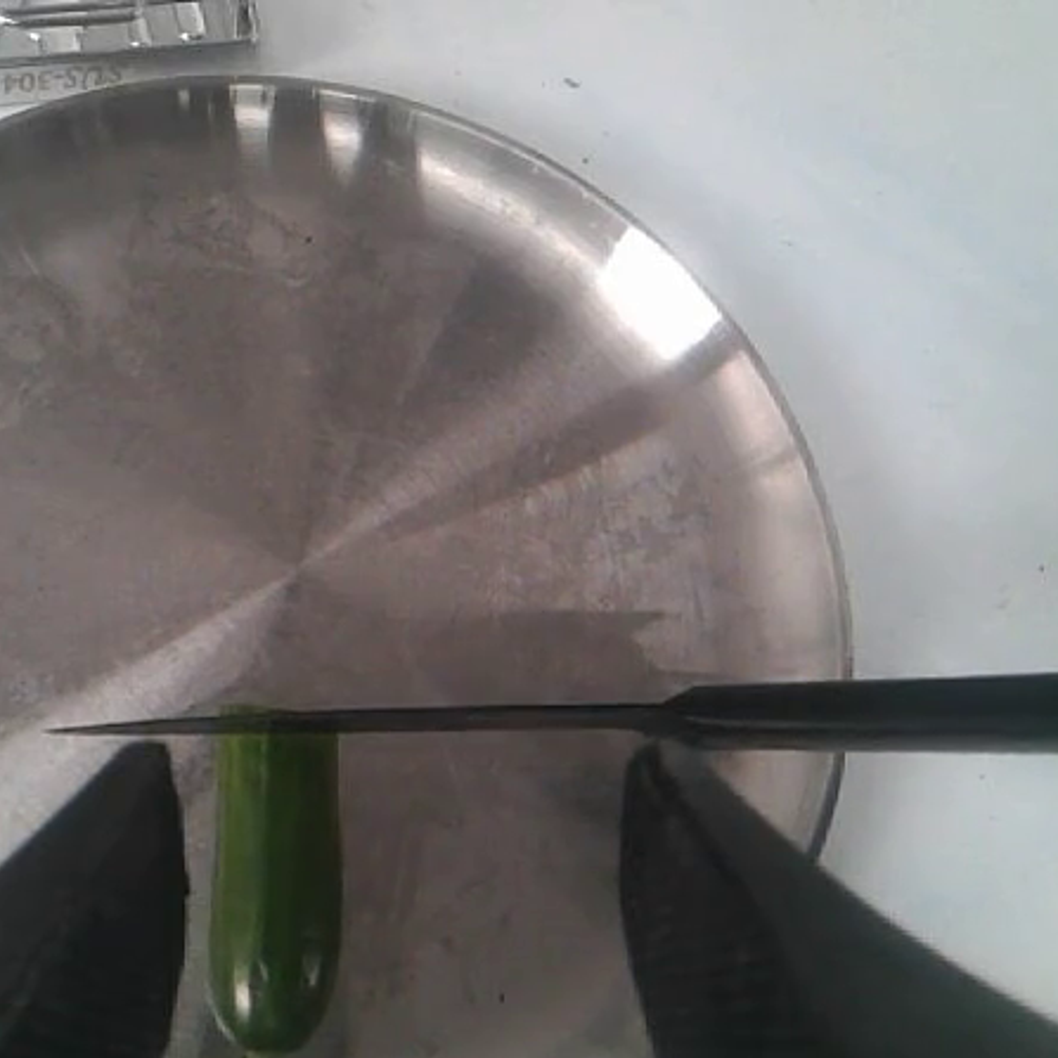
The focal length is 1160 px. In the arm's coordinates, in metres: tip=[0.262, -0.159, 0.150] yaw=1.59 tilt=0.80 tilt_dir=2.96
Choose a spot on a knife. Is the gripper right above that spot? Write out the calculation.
Knife: pixel (581, 715)
Spot straight below the gripper: (275, 925)
Error right in the picture ≈ 0.072 m
Error up in the picture ≈ 0.048 m
Picture right, in the arm's axes = (cos(yaw), sin(yaw)) = (cos(1.59), sin(1.59)) = (-0.019, 1.000)
Picture up, in the arm's axes = (-sin(yaw), cos(yaw)) = (-1.000, -0.019)
Move = error right · picture right + error up · picture up = 0.072 · (-0.019, 1.000) + 0.048 · (-1.000, -0.019) = (-0.049, 0.071) m
New position = tip + move = (0.262, -0.159) + (-0.049, 0.071) = (0.213, -0.088) m
Distance to move = √((-0.049)² + 0.071²) = 0.086 m
Lined up (within 0.02 m)? 0.086 ≥ 0.02, so no
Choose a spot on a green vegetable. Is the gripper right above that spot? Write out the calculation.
Green vegetable: pixel (275, 902)
Spot straight below the gripper: (275, 925)
Error right in the picture ≈ 0.000 m
Error up in the picture ≈ 0.004 m
Picture right, in the arm's axes = (cos(yaw), sin(yaw)) = (cos(1.59), sin(1.59)) = (-0.019, 1.000)
Picture up, in the arm's axes = (-sin(yaw), cos(yaw)) = (-1.000, -0.019)
Move = error right · picture right + error up · picture up = 0.000 · (-0.019, 1.000) + 0.004 · (-1.000, -0.019) = (-0.004, 0.000) m
New position = tip + move = (0.262, -0.159) + (-0.004, 0.000) = (0.258, -0.159) m
Distance to move = √((-0.004)² + 0.000²) = 0.004 m
Lined up (within 0.02 m)? 0.004 < 0.02, so yes
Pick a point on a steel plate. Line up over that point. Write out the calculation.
Steel plate: pixel (226, 356)
Spot straight below the gripper: (275, 925)
Error right in the picture ≈ -0.015 m
Error up in the picture ≈ 0.137 m
Picture right, in the arm's axes = (cos(yaw), sin(yaw)) = (cos(1.59), sin(1.59)) = (-0.019, 1.000)
Picture up, in the arm's axes = (-sin(yaw), cos(yaw)) = (-1.000, -0.019)
Move = error right · picture right + error up · picture up = -0.015 · (-0.019, 1.000) + 0.137 · (-1.000, -0.019) = (-0.137, -0.018) m
New position = tip + move = (0.262, -0.159) + (-0.137, -0.018) = (0.125, -0.177) m
Distance to move = √((-0.137)² + (-0.018)²) = 0.138 m
Lined up before the move (within 0.02 m)? 0.138 ≥ 0.02, so no
